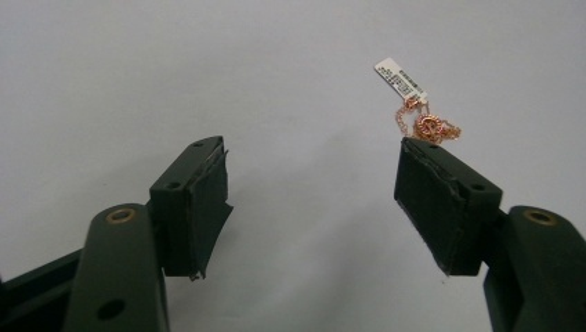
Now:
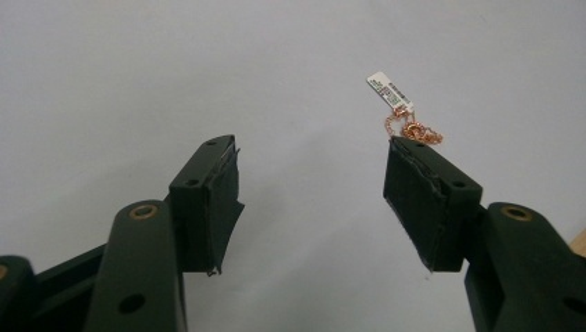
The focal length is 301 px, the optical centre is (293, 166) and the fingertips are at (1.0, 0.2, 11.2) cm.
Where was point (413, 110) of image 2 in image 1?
[427, 101]
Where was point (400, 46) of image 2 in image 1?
[410, 29]
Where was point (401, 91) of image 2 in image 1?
[413, 80]
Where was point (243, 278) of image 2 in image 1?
[239, 298]
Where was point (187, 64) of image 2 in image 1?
[174, 55]
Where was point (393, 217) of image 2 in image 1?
[405, 219]
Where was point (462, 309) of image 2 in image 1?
[480, 312]
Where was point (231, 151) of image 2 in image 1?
[219, 152]
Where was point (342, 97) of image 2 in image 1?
[347, 87]
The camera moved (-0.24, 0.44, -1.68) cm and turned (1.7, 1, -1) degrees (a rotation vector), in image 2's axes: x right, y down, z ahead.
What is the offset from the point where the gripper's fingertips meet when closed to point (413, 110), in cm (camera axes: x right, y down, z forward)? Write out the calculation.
Same point in image 1: (427, 101)
Lens distortion: small
With the camera's turn undone = (427, 101) rotated by (-1.7, -1, 1) degrees = (421, 113)
Parallax in x = 421 - 413 = 8 px, too small to triangulate
Estimated depth ≈ 18.1 cm
Right of the camera = (x - centre x) * depth / focal length = (413 - 293) * 18.1 / 301 = 7.2 cm
Down from the camera = (y - centre y) * depth / focal length = (110 - 166) * 18.1 / 301 = -3.4 cm
From the fingertips = (right, down, depth) - fingertips = (7.2, -3.4, 18.1) - (1.0, 0.2, 11.2) = (6.2, -3.6, 6.9) cm
Between the fingers? no
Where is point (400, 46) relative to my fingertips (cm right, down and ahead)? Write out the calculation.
Same point in image 1: (410, 29)
Lens distortion: small
With the camera's turn undone = (410, 29) rotated by (-1.7, -1, 1) degrees = (405, 42)
Parallax in x = 405 - 400 = 5 px, too small to triangulate
Estimated depth ≈ 20.4 cm
Right of the camera = (x - centre x) * depth / focal length = (400 - 293) * 20.4 / 301 = 7.3 cm
Down from the camera = (y - centre y) * depth / focal length = (46 - 166) * 20.4 / 301 = -8.1 cm
From the fingertips = (right, down, depth) - fingertips = (7.3, -8.1, 20.4) - (1.0, 0.2, 11.2) = (6.3, -8.3, 9.2) cm
Between the fingers? no
